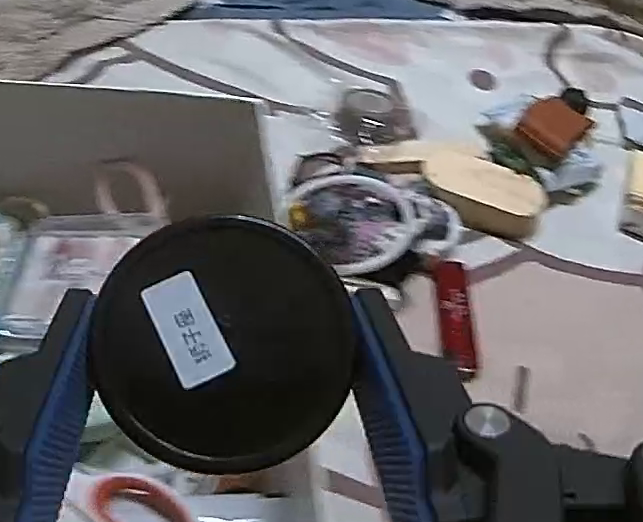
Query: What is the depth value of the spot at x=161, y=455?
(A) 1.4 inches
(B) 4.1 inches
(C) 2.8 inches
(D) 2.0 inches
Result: B
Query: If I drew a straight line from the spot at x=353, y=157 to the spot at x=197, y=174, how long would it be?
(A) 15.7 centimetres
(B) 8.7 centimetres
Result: A
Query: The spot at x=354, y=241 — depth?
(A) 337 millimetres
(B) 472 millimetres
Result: A
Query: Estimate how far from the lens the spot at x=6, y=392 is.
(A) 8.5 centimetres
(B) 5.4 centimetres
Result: A
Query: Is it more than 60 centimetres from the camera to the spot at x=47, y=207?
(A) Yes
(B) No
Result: B
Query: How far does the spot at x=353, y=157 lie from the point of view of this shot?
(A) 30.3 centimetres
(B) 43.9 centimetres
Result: B
